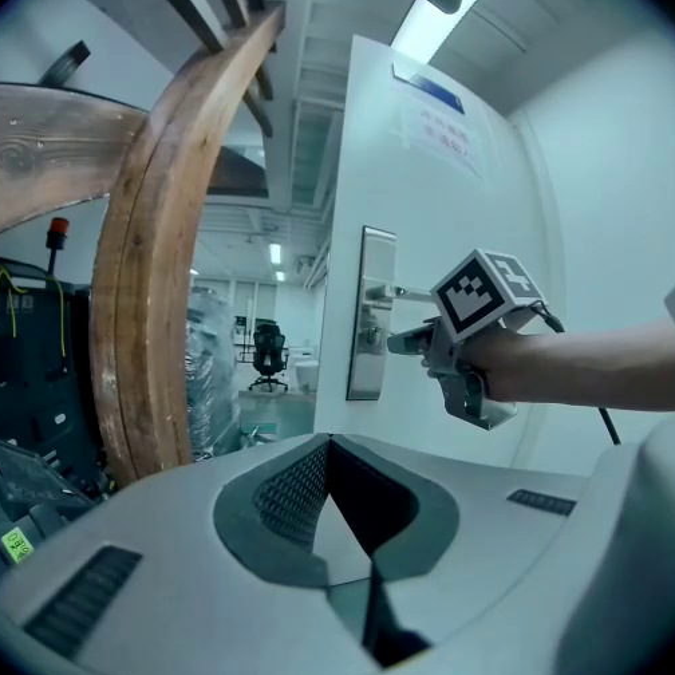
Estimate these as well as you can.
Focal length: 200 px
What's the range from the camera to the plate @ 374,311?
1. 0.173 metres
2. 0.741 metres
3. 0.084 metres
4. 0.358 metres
4. 0.358 metres
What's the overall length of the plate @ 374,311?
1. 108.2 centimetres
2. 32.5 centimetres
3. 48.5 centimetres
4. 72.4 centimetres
2. 32.5 centimetres
